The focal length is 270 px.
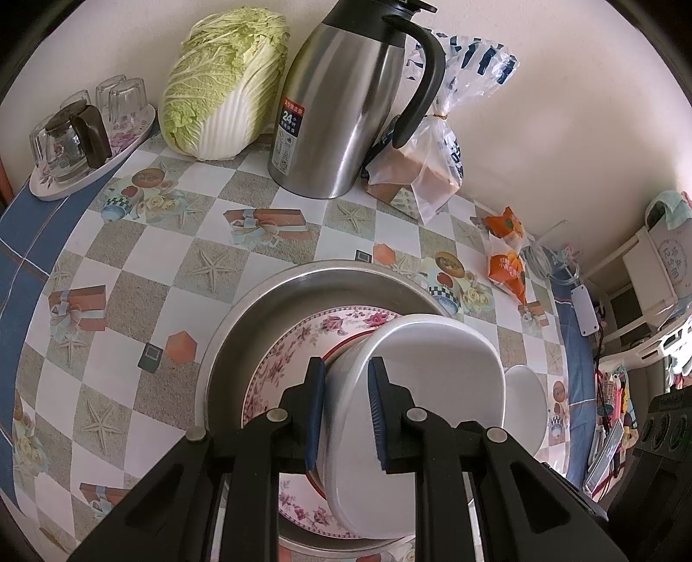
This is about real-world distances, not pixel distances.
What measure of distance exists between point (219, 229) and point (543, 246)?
0.567 meters

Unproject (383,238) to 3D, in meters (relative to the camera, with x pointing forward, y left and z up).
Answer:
(0.329, -0.049, 0.075)

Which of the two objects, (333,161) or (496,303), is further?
(496,303)

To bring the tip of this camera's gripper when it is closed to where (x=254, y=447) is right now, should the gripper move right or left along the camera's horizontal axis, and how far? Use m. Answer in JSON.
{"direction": "left", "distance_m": 0.025}

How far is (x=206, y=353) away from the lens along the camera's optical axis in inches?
5.81

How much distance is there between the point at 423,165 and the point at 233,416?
0.313 m

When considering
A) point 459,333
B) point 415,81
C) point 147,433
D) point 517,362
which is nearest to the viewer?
point 459,333

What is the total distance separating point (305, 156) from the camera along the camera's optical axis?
27.2 cm

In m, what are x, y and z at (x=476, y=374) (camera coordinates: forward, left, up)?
(0.139, -0.078, -0.046)

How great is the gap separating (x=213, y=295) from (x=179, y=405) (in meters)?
0.107

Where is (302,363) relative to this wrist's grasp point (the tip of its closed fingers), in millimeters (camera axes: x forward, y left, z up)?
(65, 32, -16)

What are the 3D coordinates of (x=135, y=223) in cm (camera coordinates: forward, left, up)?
(22.7, 24.2, 8.5)

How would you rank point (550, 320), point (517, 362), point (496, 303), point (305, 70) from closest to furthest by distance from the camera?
point (305, 70) < point (517, 362) < point (496, 303) < point (550, 320)

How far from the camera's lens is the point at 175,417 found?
173 millimetres

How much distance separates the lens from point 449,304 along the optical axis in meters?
0.319

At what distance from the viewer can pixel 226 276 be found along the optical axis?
0.242 metres

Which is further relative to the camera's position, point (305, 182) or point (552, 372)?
point (552, 372)

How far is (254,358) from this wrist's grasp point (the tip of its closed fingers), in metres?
0.069

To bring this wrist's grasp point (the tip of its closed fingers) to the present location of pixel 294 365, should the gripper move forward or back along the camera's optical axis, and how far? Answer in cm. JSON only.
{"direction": "forward", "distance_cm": 5.9}

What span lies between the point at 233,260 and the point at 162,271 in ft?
0.255

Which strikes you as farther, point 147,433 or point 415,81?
point 415,81

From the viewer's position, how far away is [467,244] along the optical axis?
0.389 metres

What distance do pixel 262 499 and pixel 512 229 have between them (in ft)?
1.670

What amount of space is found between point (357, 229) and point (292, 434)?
0.920 ft

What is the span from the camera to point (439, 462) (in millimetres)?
55

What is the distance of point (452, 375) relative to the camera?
146mm

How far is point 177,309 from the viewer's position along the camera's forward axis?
0.212m
